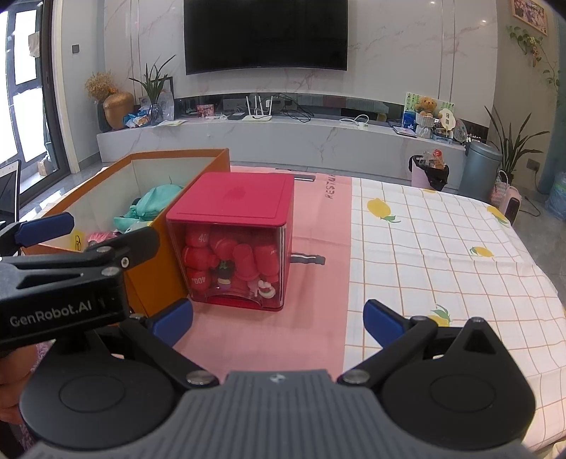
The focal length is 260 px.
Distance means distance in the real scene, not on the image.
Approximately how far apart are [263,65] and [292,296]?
67.19 inches

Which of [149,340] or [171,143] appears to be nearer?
[149,340]

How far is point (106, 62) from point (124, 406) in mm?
2811

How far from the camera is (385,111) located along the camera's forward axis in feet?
5.220

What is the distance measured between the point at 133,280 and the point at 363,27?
189.2 centimetres

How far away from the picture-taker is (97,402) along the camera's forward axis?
41 millimetres

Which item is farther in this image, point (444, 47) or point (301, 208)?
point (444, 47)

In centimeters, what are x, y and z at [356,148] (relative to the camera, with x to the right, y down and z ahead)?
(47.8, -56.7, 155.0)

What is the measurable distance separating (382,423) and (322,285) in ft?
0.907

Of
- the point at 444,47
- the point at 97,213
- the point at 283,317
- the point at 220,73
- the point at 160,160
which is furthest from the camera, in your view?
the point at 220,73

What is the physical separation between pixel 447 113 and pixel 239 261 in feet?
6.143

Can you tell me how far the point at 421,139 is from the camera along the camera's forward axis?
1.429 metres

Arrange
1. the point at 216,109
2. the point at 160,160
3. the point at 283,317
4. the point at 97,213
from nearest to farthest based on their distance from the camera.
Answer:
the point at 283,317
the point at 97,213
the point at 160,160
the point at 216,109

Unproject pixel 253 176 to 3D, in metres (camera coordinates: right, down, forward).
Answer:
(-0.032, -0.073, 0.302)

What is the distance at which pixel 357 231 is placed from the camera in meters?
0.406

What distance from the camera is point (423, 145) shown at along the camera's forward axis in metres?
1.416

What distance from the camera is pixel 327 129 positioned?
5.008 feet

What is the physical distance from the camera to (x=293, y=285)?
0.317m

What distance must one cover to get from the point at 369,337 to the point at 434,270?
15.5 cm

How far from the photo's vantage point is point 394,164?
153.6 cm

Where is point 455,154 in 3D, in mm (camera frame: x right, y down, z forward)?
(1118, -541, 1370)

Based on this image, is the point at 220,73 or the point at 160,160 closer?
the point at 160,160

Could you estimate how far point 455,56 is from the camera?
1.184m
